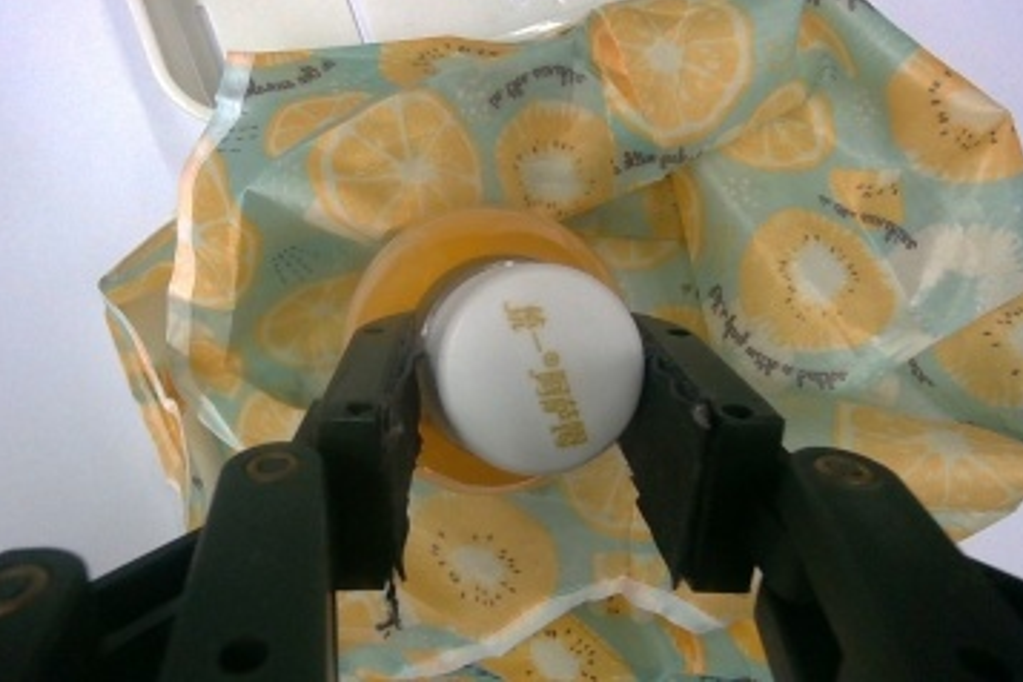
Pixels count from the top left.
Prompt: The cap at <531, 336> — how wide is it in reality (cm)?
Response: 3.1 centimetres.

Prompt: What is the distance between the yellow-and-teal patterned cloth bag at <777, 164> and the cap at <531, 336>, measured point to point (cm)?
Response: 16.3 centimetres.

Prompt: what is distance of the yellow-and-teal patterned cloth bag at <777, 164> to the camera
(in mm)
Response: 207 millimetres.

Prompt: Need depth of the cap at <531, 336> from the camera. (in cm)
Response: 8.9 centimetres.

